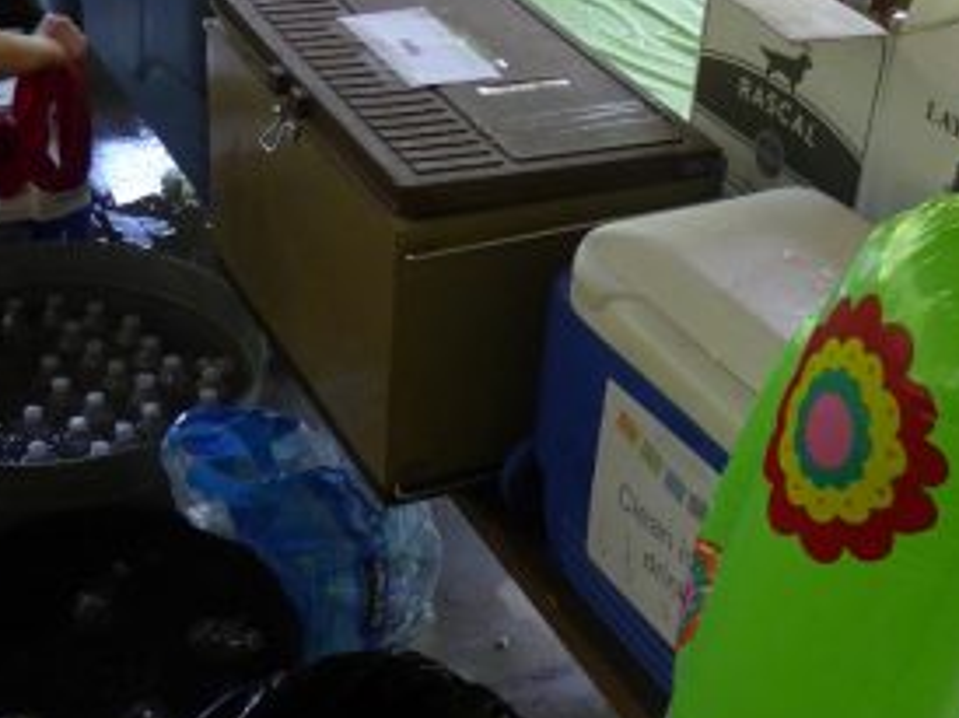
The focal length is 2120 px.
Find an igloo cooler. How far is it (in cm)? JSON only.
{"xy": [421, 194], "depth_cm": 214.3}
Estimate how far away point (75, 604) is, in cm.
279.7
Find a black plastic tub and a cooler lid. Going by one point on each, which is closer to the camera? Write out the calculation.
Black plastic tub: at (85, 660), depth ≈ 274.5 cm
Cooler lid: at (460, 89), depth ≈ 237.0 cm
Depths: 237.0 < 274.5
Answer: cooler lid
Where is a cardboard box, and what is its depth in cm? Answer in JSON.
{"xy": [796, 40], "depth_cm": 212.7}
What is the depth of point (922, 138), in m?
2.028
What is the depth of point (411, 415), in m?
2.273
